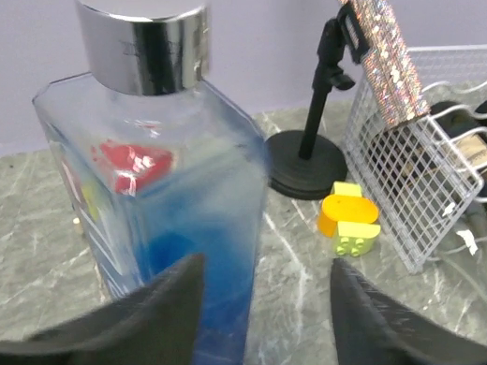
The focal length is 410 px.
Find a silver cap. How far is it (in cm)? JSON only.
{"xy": [144, 26], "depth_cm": 9.4}
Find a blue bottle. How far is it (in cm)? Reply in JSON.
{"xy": [158, 146], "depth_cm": 11.2}
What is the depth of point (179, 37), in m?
0.101
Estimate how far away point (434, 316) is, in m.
0.413
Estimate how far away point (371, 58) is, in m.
0.340
